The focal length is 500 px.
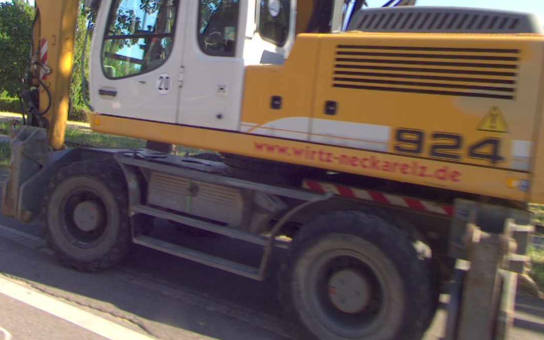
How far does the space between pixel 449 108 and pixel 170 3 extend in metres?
3.23

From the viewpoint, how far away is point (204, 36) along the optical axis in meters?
4.19

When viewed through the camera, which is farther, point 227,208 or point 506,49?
point 227,208

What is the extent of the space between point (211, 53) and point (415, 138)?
1854 millimetres

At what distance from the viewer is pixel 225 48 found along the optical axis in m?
4.10

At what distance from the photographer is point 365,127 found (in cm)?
365

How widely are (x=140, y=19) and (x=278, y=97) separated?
163 cm

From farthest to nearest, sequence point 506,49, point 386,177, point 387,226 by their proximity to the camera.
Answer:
point 387,226
point 386,177
point 506,49

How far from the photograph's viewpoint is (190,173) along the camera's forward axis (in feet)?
16.2

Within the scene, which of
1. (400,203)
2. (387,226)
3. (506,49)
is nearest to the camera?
(506,49)

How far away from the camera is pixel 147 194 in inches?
189

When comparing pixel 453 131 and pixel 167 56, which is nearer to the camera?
pixel 453 131

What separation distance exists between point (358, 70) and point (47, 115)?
498cm

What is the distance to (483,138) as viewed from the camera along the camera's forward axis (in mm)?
3366

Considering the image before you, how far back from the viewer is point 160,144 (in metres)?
4.46

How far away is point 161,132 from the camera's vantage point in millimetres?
4417

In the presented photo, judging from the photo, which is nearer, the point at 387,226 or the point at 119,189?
the point at 387,226

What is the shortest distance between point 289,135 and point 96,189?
202 centimetres

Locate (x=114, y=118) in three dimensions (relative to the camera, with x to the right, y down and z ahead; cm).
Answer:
(-152, -47, 466)

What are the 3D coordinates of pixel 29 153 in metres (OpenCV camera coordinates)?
(-2.62, -0.16, 5.11)

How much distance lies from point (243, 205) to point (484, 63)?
6.64 feet

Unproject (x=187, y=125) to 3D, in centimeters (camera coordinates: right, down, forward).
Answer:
(-75, -38, 431)

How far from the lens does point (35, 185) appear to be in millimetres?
5245
